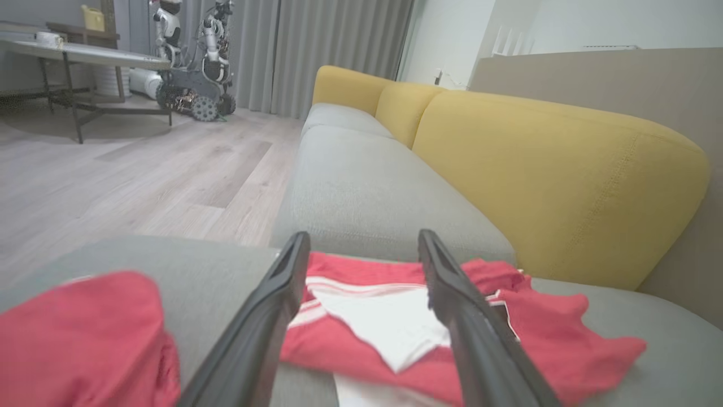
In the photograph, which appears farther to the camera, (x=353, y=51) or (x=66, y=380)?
(x=353, y=51)

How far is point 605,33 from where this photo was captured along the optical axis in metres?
1.14

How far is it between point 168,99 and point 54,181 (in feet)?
5.41

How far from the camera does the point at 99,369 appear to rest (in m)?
0.16

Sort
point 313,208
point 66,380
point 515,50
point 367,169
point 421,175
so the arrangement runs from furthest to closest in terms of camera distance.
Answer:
point 515,50 → point 421,175 → point 367,169 → point 313,208 → point 66,380

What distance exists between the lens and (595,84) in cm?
89.5

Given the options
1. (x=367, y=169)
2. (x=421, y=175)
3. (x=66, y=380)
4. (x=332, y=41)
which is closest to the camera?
(x=66, y=380)

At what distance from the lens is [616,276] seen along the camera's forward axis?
2.035ft

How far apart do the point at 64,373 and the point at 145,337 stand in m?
0.04

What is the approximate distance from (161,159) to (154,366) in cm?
162.4

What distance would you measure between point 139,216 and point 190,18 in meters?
2.98

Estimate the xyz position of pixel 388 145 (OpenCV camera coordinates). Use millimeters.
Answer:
(127, -332, 1300)

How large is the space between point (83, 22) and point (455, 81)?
3041mm

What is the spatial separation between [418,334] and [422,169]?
0.86 meters

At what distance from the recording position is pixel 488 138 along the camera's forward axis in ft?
2.97

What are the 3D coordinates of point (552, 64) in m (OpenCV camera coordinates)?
(0.768, -0.612, 1.084)

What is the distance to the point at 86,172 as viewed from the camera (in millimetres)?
1153

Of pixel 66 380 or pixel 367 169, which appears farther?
pixel 367 169

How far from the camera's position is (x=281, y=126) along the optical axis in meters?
2.83

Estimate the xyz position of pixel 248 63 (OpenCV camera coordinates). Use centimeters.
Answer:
(-128.4, -173.5, 308.3)

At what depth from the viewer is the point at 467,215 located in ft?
2.35

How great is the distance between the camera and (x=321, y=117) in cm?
173.4

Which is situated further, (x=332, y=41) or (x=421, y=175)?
(x=332, y=41)
